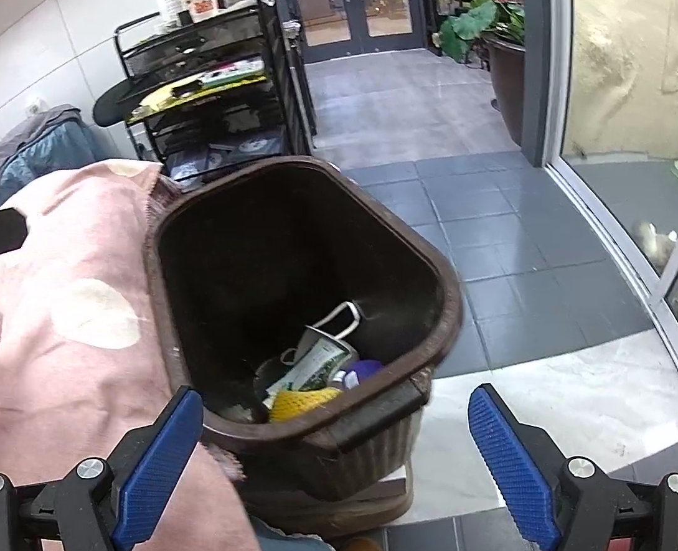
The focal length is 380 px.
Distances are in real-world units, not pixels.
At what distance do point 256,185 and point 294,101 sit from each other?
0.78m

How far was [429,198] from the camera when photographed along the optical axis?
4.648ft

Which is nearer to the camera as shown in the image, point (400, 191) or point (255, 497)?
point (255, 497)

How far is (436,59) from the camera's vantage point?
3.32 m

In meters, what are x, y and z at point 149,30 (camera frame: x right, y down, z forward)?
(-0.646, -0.853, 1.003)

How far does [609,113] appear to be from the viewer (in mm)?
1204

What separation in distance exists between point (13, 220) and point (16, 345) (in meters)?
0.13

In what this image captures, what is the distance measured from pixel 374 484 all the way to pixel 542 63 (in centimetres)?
146.6

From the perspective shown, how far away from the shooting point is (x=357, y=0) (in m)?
3.38

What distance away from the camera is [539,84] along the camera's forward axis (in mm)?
1212

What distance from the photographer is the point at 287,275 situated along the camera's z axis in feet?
1.66

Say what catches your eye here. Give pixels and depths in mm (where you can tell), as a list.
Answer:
- black wire cart [212, 75]
- yellow foam net [299, 405]
- pink spotted blanket [75, 386]: 169 mm
- white face mask [343, 320]: 513 mm
- brown trash bin [386, 317]: 413 mm
- printed paper cup [321, 361]: 513 mm

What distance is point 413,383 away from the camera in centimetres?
21.6

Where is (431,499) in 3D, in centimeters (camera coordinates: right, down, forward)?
(19.4, 46.2, 68.0)

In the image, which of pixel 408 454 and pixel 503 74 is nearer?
pixel 408 454

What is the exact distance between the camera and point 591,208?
46.30 inches

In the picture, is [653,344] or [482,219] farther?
[482,219]

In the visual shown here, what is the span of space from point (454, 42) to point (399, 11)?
2.44 m
